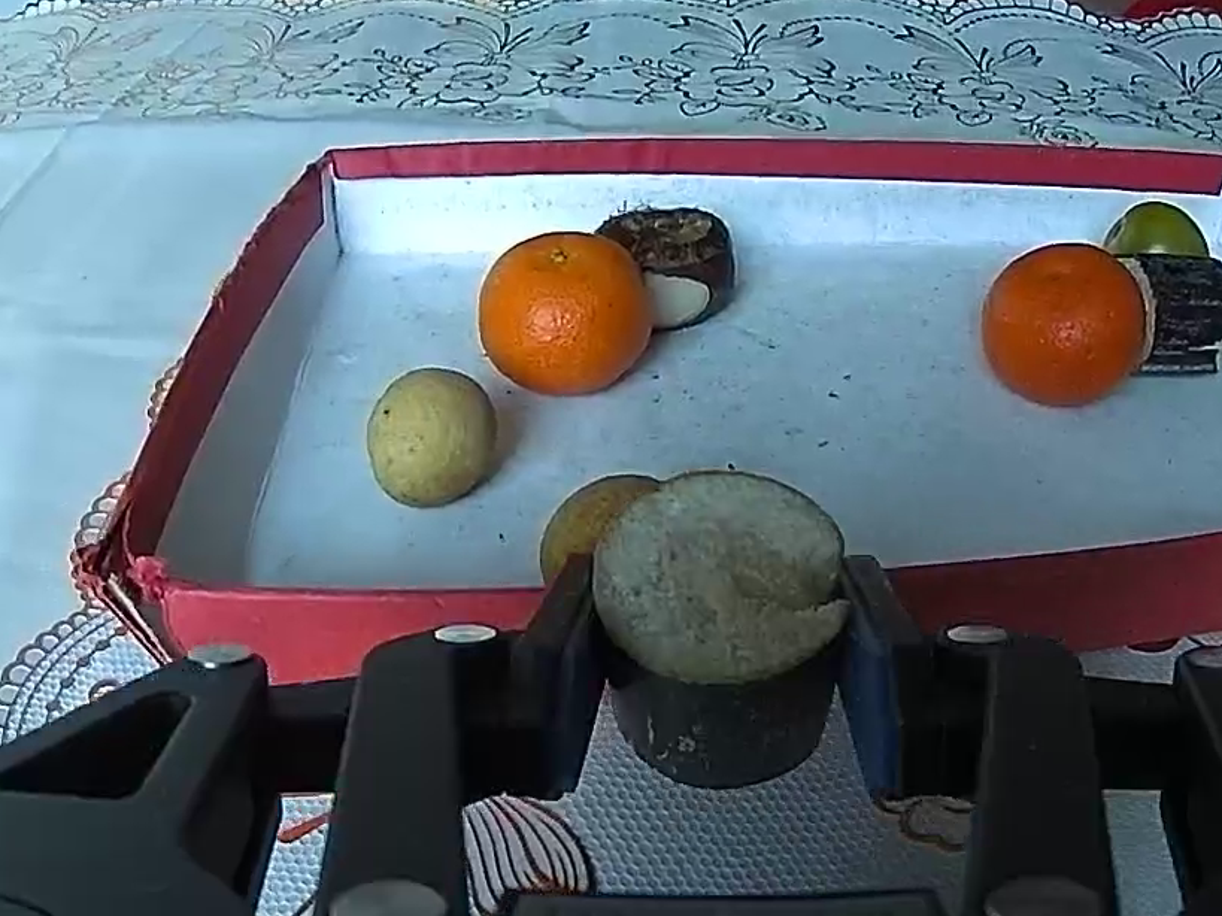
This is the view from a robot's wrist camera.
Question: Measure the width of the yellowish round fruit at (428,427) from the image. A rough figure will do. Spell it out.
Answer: Three centimetres.

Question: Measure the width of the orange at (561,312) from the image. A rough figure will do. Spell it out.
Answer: Four centimetres.

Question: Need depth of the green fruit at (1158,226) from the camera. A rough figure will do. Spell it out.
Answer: Thirty-two centimetres.

